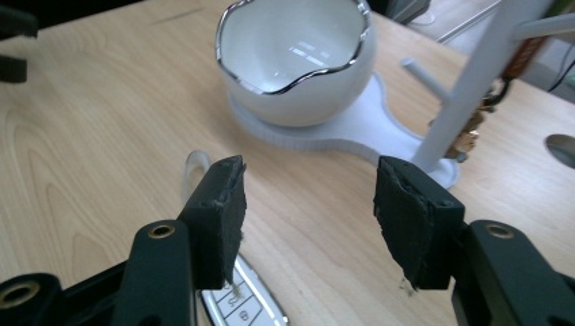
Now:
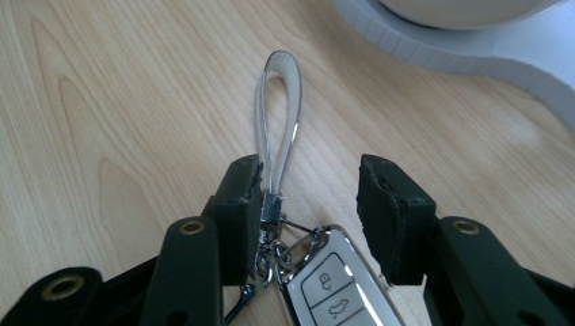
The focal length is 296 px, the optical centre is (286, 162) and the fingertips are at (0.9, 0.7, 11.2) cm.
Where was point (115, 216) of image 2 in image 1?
[84, 271]
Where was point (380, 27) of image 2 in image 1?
[261, 130]
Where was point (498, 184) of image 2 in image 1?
[344, 213]
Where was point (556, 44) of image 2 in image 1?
[365, 127]
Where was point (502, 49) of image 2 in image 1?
[334, 133]
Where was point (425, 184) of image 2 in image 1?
[297, 220]
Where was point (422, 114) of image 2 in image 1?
[294, 178]
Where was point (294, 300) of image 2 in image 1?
[213, 316]
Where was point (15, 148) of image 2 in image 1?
[10, 236]
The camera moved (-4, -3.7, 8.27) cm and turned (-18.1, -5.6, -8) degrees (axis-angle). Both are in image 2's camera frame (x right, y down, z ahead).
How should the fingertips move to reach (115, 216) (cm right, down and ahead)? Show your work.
In image 1: (84, 271)
Lens distortion: small
Corrected for the turn = (84, 271) rotated by (18.1, 5.6, 8) degrees = (126, 146)
Parallax in y = 146 − 216 = -70 px
Pixels from centre = 146 − 162 = -16 px
Depth = (focal length × move down − pixels from centre × move ahead) / parallax = (296 × (-3.7) − (-16) × 8.27) / (-70) = (-1095.2 − (-132.32)) / (-70) = -962.88 / (-70) = 13.8 cm
Right of the camera = (x − centre x) × depth / focal length = (115 − 286) × 13.8 / 296 = -8.0 cm
Down from the camera = (y − centre y) × depth / focal length = (216 − 162) × 13.8 / 296 = 2.5 cm
Offset = (right, down, depth) − fingertips = (-8.0, 2.5, 13.8) − (0.9, 0.7, 11.2) = (-8.9, 1.8, 2.6) cm
Between the fingers? no
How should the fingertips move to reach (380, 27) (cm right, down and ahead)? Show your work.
In image 1: (261, 130)
Lens distortion: small
Corrected for the turn = (261, 130) rotated by (18.1, 5.6, 8) degrees = (301, 28)
Parallax in x = 301 − 380 = -79 px
Pixels from centre = 301 − 286 = 15 px
Depth = (focal length × move right − pixels from centre × move ahead) / parallax = (296 × (-4) − 15 × 8.27) / (-79) = (-1184 − 124.05) / (-79) = -1308.05 / (-79) = 16.6 cm
Right of the camera = (x − centre x) × depth / focal length = (380 − 286) × 16.6 / 296 = 5.3 cm
Down from the camera = (y − centre y) × depth / focal length = (27 − 162) × 16.6 / 296 = -7.6 cm
Offset = (right, down, depth) − fingertips = (5.3, -7.6, 16.6) − (0.9, 0.7, 11.2) = (4.4, -8.3, 5.4) cm
Between the fingers? no
